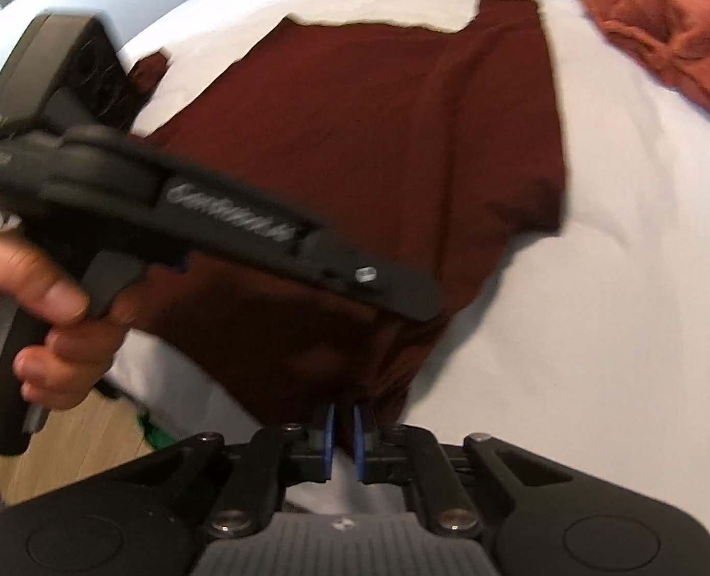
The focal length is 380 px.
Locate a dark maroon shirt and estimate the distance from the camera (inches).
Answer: column 362, row 141, 10.8 in
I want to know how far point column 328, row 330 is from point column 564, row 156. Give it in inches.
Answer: Approx. 7.7 in.
